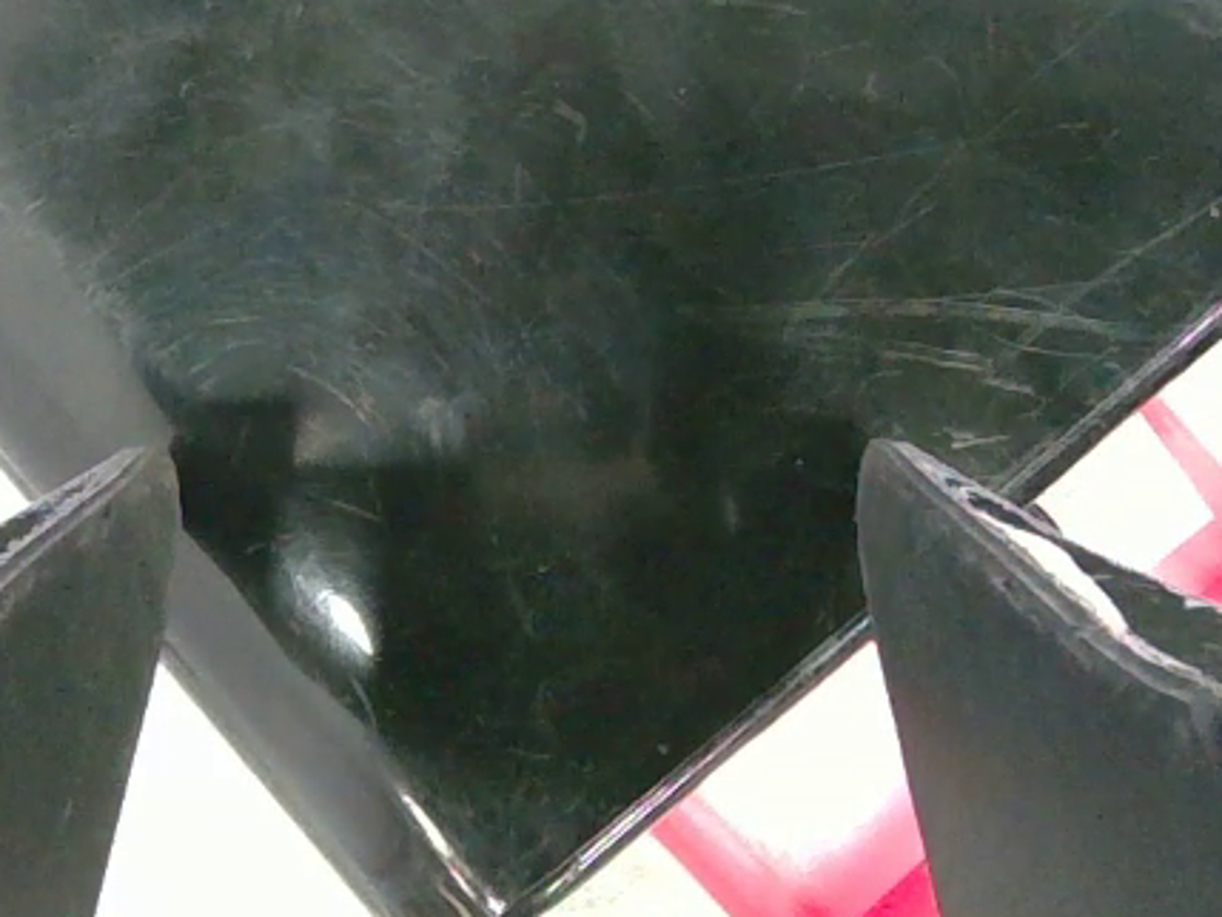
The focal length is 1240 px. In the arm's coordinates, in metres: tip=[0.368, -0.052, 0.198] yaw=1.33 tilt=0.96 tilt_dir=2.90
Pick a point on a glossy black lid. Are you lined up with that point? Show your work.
Glossy black lid: at (528, 206)
Spot straight below the gripper: (512, 476)
Offset right in the picture ≈ 0.002 m
Offset up in the picture ≈ 0.032 m
Picture right, in the arm's axes = (cos(yaw), sin(yaw)) = (cos(1.33), sin(1.33)) = (0.238, 0.971)
Picture up, in the arm's axes = (-sin(yaw), cos(yaw)) = (-0.971, 0.238)
Move = offset right × picture right + offset up × picture up = 0.002 × (0.238, 0.971) + 0.032 × (-0.971, 0.238) = (-0.031, 0.010) m
Target = tip + move = (0.368, -0.052) + (-0.031, 0.010) = (0.337, -0.042) m
Distance to move = √((-0.031)² + 0.010²) = 0.033 m
Lined up (within 0.02 m)? 0.033 ≥ 0.02, so no
